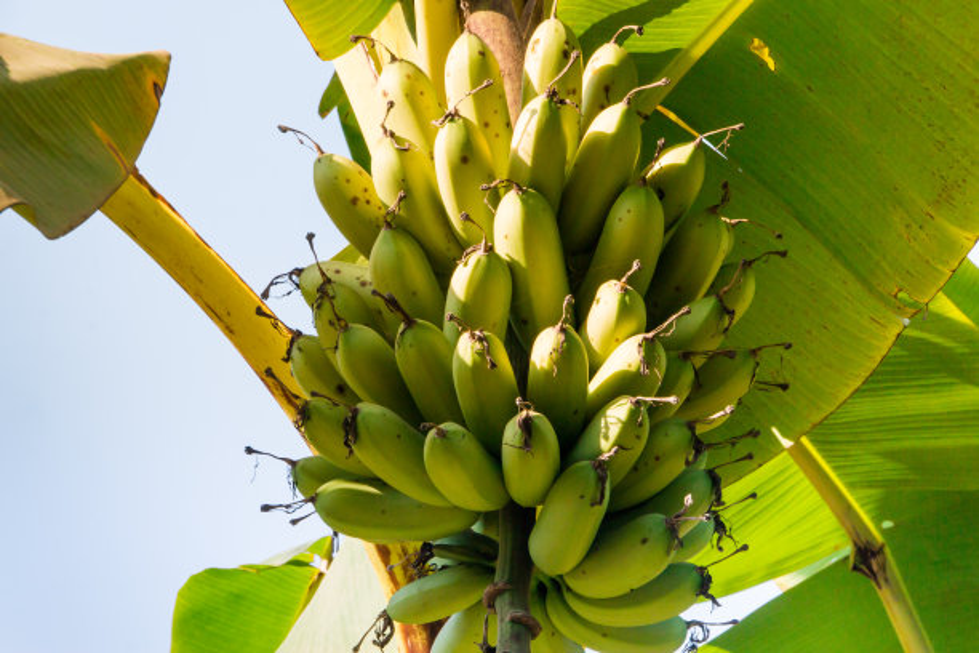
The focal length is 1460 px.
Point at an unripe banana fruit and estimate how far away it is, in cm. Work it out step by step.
Location: (531, 261)
Edges: (520, 186), (531, 344)
Apparent size = √((531 - 520)² + (344 - 186)²) = 158 px
Physical size ≈ 11.0 cm
Depth = focal length × physical size / apparent size = 1460 × 11.0 / 158 = 101.6 cm
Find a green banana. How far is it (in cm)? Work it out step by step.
Location: (600, 173)
Edges: (568, 252), (637, 87)
Apparent size = √((637 - 568)² + (252 - 87)²) = 179 px
Physical size ≈ 13.0 cm
Depth = focal length × physical size / apparent size = 1460 × 13.0 / 179 = 106.0 cm
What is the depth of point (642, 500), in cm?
100.7
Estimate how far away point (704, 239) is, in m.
1.069
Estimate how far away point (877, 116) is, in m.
1.242
